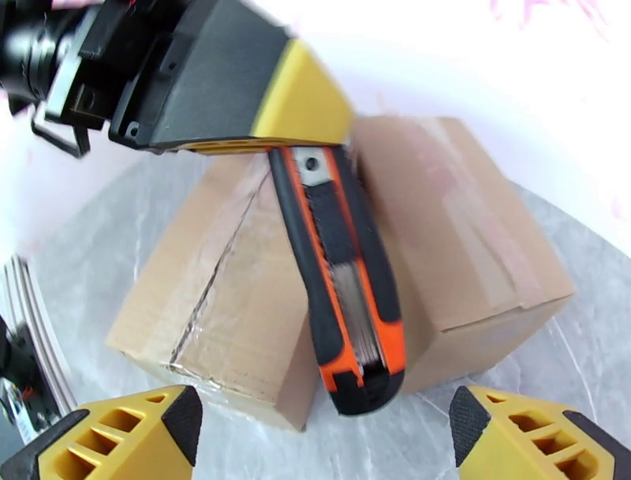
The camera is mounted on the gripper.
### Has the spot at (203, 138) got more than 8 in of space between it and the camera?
no

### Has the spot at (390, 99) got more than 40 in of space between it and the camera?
no

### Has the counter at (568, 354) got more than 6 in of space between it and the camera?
yes

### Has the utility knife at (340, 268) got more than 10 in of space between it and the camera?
no

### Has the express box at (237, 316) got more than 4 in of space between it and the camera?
yes

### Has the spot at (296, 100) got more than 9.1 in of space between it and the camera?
no

